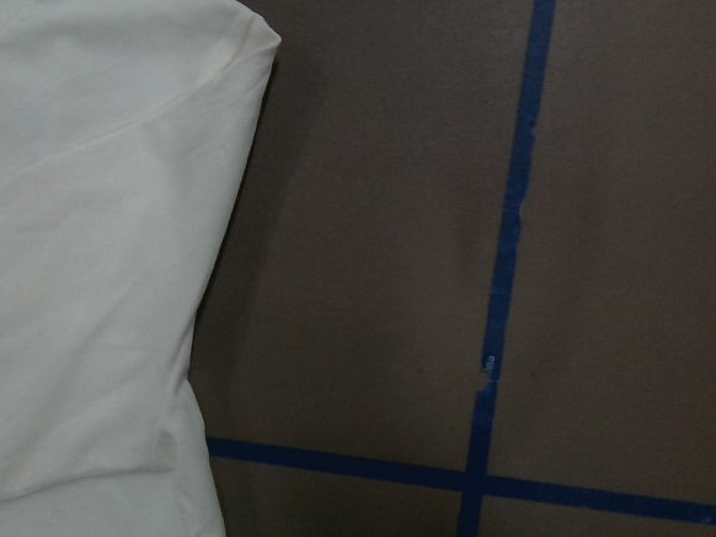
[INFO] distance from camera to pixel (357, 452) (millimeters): 281
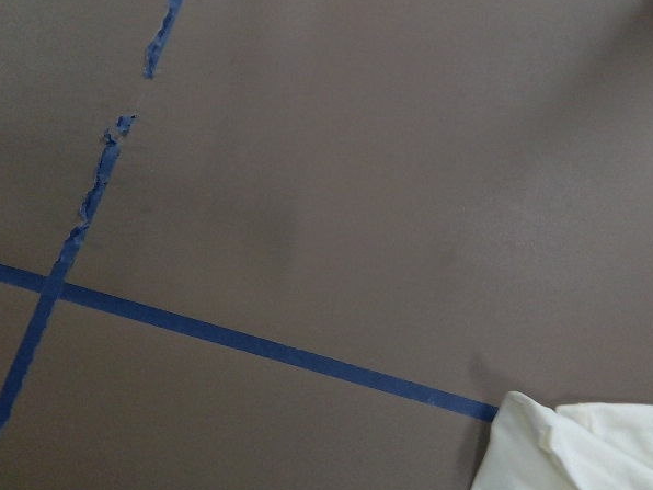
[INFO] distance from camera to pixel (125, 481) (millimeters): 277
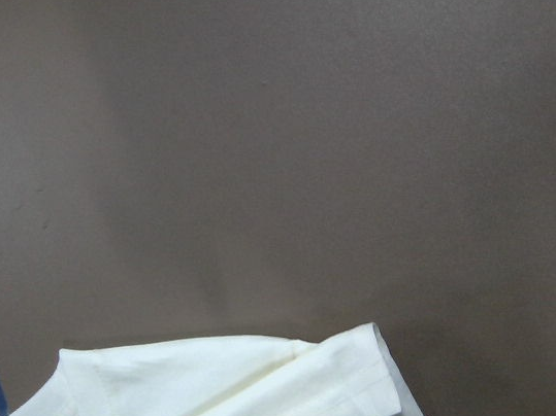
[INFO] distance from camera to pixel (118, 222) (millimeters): 259
